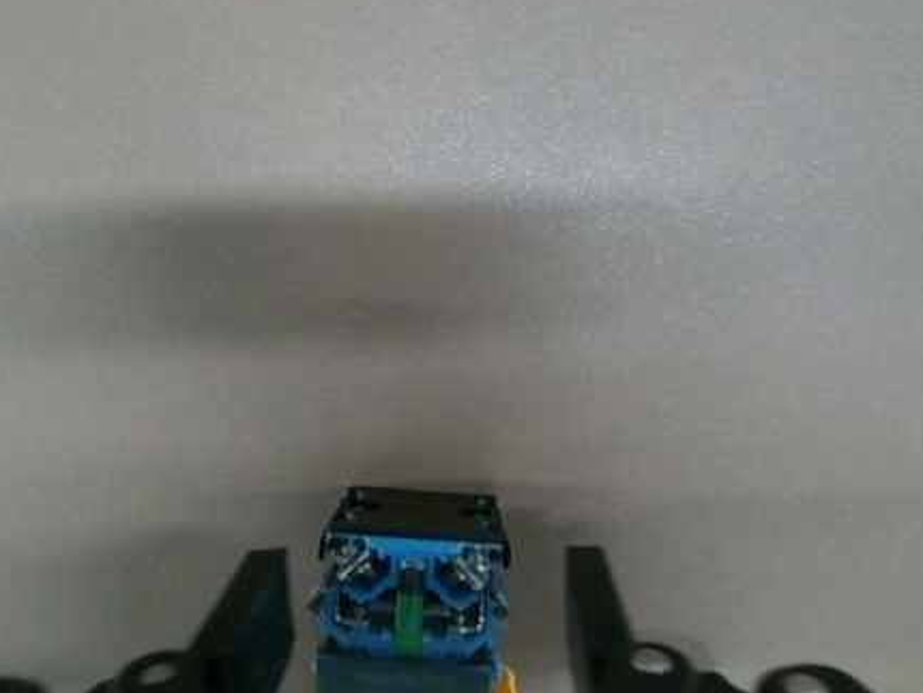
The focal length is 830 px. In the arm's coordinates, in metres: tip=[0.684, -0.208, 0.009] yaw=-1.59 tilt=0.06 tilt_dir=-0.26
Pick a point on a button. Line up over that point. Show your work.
Button: pixel (413, 633)
Where the gripper would land: (424, 586)
Error right in the picture ≈ -0.002 m
Error up in the picture ≈ -0.003 m
Picture right, in the arm's axes = (cos(yaw), sin(yaw)) = (cos(-1.59), sin(-1.59)) = (-0.019, -1.000)
Picture up, in the arm's axes = (-sin(yaw), cos(yaw)) = (1.000, -0.019)
Move = error right × picture right + error up × picture up = -0.002 × (-0.019, -1.000) + (-0.003) × (1.000, -0.019) = (-0.003, 0.002) m
New position = tip + move = (0.684, -0.208) + (-0.003, 0.002) = (0.681, -0.206) m
Distance to move = √((-0.003)² + 0.002²) = 0.004 m
Lined up before the move (within 0.02 m)? 0.004 < 0.02, so yes
